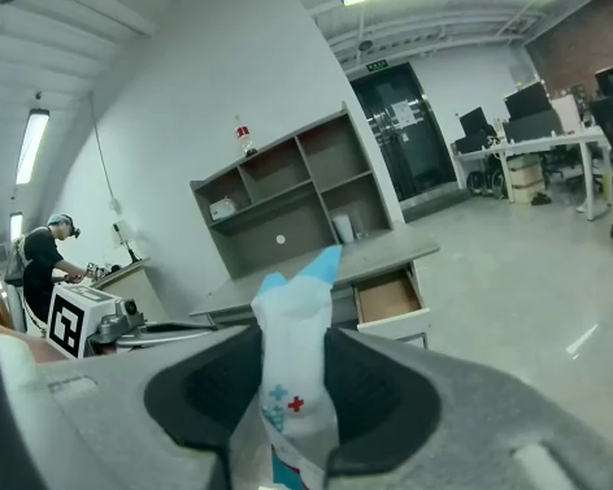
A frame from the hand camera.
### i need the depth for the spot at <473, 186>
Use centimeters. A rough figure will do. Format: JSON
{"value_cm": 266}

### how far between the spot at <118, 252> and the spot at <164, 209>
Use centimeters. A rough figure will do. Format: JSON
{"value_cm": 67}

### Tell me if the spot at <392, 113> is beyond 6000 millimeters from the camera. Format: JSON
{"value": false}

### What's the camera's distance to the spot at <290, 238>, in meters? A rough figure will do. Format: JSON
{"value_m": 1.07}

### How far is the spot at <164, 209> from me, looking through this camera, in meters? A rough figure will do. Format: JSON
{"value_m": 1.15}

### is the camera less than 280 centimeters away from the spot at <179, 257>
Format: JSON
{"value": true}

